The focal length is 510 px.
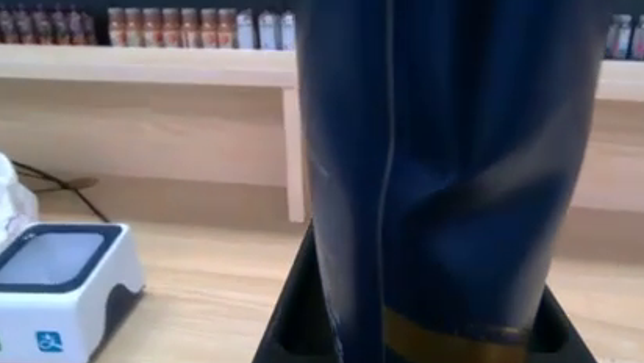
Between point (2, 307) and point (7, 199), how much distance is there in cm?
22.1

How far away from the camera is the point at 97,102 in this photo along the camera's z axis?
723 mm

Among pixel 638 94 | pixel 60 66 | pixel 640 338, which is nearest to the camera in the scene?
pixel 640 338

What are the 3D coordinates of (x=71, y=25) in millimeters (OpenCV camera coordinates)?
(-998, -616, 2176)

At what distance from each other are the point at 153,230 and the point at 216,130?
0.166 metres

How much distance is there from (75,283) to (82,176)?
42.6cm

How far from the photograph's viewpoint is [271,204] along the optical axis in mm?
641

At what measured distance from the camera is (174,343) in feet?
1.328

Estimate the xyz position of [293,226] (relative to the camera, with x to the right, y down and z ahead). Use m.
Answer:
(-0.032, 0.052, 0.582)

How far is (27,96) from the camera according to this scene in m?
0.747

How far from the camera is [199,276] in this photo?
0.494 meters

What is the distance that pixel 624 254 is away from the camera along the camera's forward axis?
48.7cm

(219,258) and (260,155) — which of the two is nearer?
(219,258)

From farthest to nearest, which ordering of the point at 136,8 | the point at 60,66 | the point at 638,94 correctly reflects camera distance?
the point at 136,8
the point at 60,66
the point at 638,94

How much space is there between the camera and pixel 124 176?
753 mm

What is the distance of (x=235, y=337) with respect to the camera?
40.7 centimetres

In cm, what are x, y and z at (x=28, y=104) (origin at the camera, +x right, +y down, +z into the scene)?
(-40.6, -10.5, 75.3)

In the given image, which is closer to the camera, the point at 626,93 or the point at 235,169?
the point at 626,93

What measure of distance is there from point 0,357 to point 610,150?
602 mm

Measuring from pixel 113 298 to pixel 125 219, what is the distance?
22.3 cm

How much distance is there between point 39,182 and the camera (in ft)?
2.431

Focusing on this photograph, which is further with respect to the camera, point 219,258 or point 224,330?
point 219,258

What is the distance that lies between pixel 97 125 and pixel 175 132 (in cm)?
11.7
